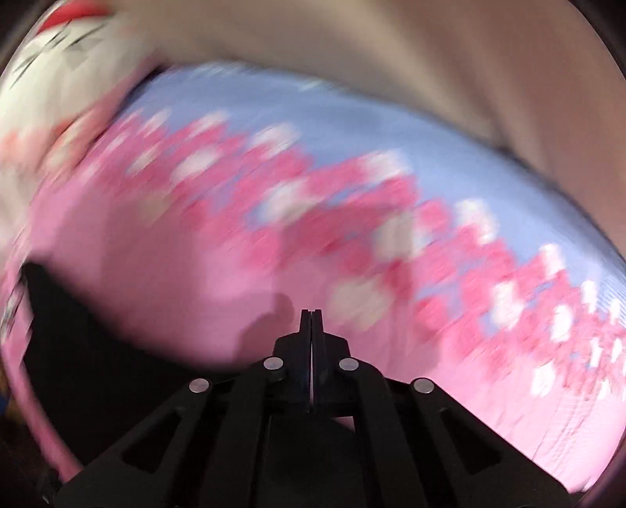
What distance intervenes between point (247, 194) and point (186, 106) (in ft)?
0.62

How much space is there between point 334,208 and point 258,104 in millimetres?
159

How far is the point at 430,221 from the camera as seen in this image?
0.543ft

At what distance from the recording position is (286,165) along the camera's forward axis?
192 mm

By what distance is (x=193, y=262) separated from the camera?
17.4cm

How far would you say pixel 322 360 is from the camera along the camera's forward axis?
8.5 centimetres

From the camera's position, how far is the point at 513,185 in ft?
0.55

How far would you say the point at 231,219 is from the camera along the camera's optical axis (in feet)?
0.60

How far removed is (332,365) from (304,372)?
1.1cm

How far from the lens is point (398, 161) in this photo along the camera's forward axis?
184 mm

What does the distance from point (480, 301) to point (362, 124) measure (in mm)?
183

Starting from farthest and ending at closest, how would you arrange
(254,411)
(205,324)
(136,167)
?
(136,167) > (205,324) > (254,411)

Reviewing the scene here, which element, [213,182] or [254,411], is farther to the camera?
[213,182]

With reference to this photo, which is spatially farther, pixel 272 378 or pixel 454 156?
pixel 454 156

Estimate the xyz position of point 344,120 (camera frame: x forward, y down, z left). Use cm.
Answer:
(20.4, -12.8, -3.0)

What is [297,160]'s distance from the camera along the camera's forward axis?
19.3 cm

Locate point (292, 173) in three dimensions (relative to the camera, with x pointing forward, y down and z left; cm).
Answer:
(18.9, -6.6, 1.6)
